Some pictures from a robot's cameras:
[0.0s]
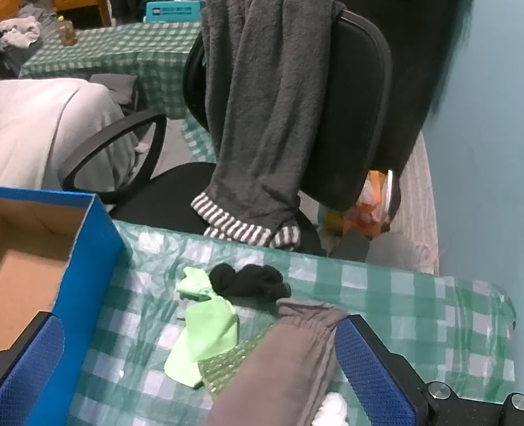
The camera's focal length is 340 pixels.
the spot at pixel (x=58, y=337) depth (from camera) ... 90 mm
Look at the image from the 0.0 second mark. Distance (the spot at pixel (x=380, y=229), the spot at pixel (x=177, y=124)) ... 1146 mm
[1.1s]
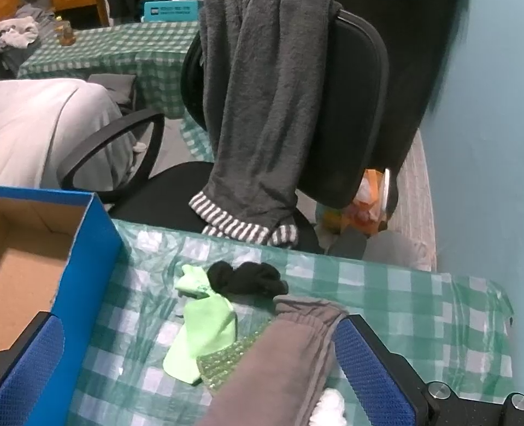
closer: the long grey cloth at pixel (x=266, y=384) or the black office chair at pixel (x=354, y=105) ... the long grey cloth
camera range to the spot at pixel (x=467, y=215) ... 648 mm
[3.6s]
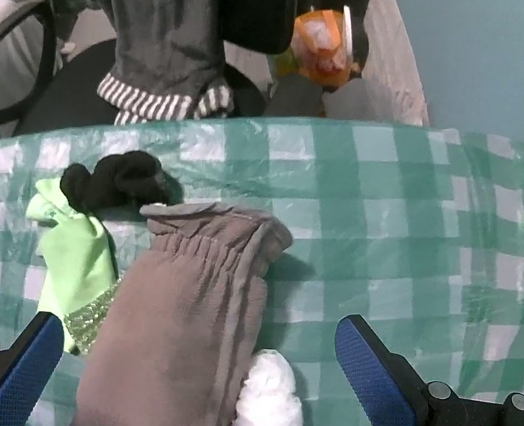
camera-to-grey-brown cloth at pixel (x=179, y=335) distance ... 165 mm
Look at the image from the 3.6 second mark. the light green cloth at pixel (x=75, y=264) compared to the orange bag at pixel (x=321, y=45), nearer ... the light green cloth
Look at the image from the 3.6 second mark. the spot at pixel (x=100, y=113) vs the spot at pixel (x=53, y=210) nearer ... the spot at pixel (x=53, y=210)
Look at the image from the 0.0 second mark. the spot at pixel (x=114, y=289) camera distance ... 397 mm
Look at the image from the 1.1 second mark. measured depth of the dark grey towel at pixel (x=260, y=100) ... 623 mm
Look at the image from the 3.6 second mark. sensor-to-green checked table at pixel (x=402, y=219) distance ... 244 mm
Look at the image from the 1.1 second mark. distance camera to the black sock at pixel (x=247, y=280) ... 379 mm
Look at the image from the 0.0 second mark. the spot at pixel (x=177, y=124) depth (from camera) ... 1642 mm
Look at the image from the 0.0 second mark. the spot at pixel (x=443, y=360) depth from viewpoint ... 355 mm
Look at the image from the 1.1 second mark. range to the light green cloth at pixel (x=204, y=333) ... 361 mm
